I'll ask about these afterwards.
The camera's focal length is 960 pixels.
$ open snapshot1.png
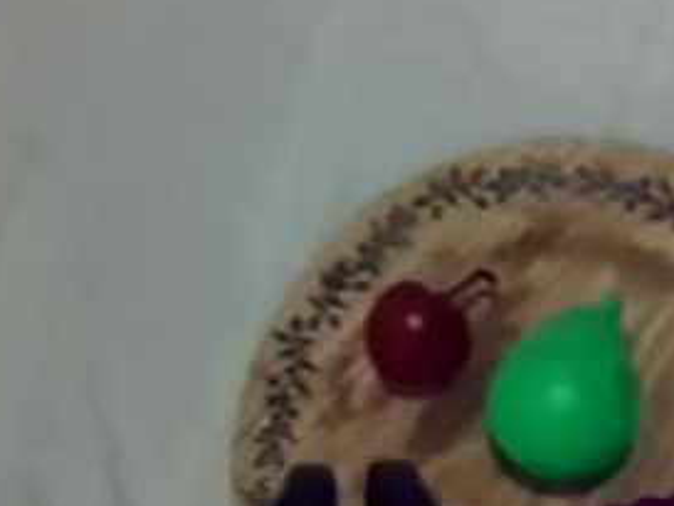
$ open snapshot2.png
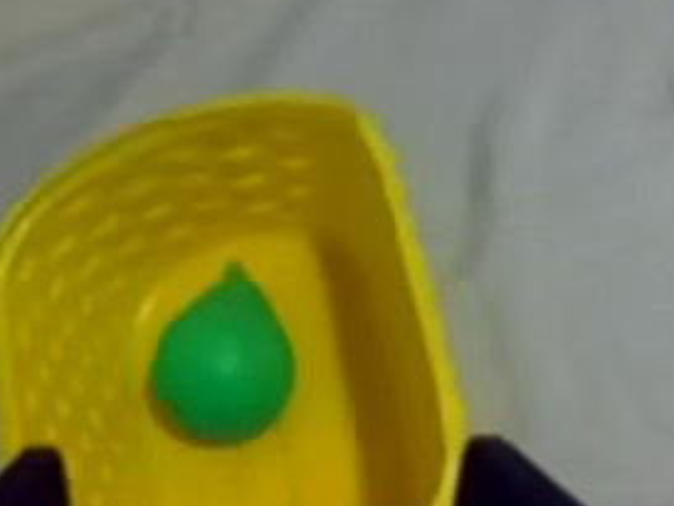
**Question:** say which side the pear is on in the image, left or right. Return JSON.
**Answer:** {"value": "left"}

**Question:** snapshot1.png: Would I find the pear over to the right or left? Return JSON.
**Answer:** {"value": "right"}

